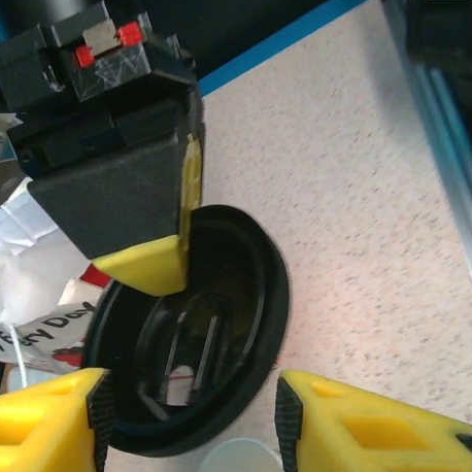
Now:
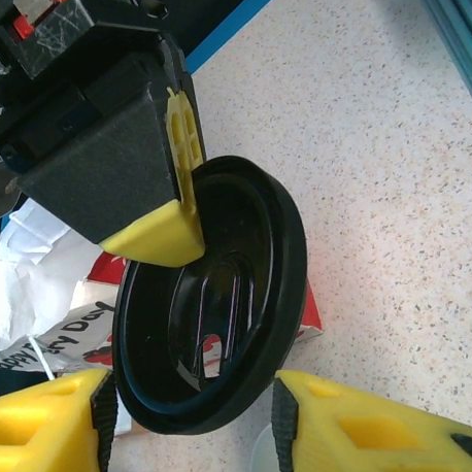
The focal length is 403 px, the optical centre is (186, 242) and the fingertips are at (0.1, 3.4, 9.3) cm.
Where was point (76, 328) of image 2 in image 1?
[56, 323]
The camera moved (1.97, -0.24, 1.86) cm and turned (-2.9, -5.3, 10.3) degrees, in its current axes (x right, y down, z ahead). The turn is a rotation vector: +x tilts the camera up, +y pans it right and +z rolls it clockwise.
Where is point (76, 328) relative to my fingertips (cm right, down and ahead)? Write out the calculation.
Match in image 1: (56, 323)
Lens distortion: small
Without the rotation = (56, 323) rotated by (2.9, 5.3, -10.3) degrees = (111, 318)
Parallax in x = 111 − 76 = 35 px
Pixels from centre = 111 − 186 = -75 px
Depth = (focal length × move right − pixels from centre × move ahead) / parallax = (403 × 1.97 − (-75) × 1.86) / 35 = (793.91 − (-139.5)) / 35 = 933.41 / 35 = 26.7 cm
Right of the camera = (x − centre x) × depth / focal length = (76 − 186) × 26.7 / 403 = -7.3 cm
Down from the camera = (y − centre y) × depth / focal length = (328 − 242) × 26.7 / 403 = 5.7 cm
Offset = (right, down, depth) − fingertips = (-7.3, 5.7, 26.7) − (0.1, 3.4, 9.3) = (-7.4, 2.3, 17.4) cm
Between the fingers? no
